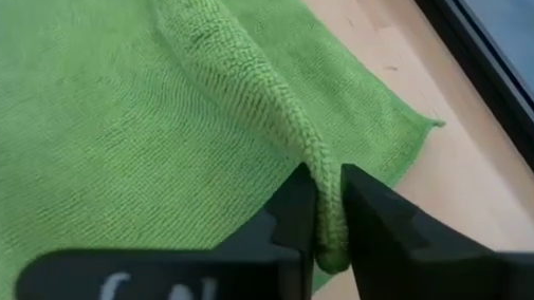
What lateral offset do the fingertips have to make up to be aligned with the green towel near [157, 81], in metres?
0.077 m left

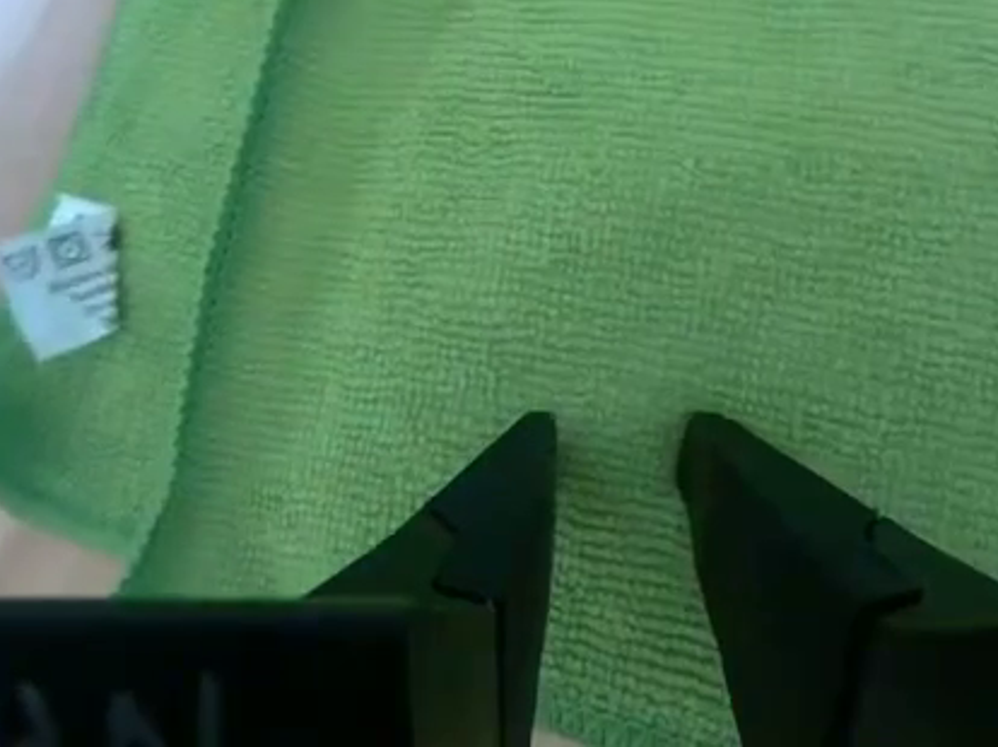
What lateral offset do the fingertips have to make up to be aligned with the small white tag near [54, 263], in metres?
0.096 m left

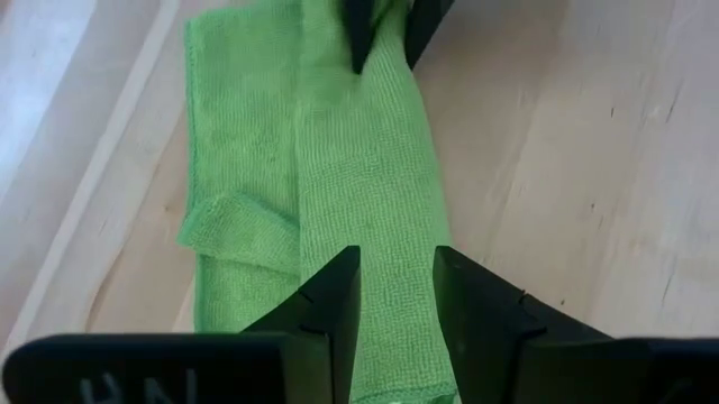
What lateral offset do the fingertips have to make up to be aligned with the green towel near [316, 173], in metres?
0.034 m left

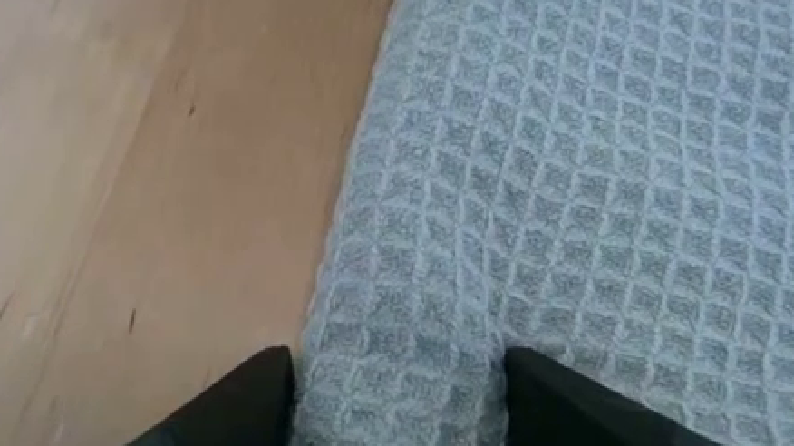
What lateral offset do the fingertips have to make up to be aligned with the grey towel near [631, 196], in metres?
0.049 m right

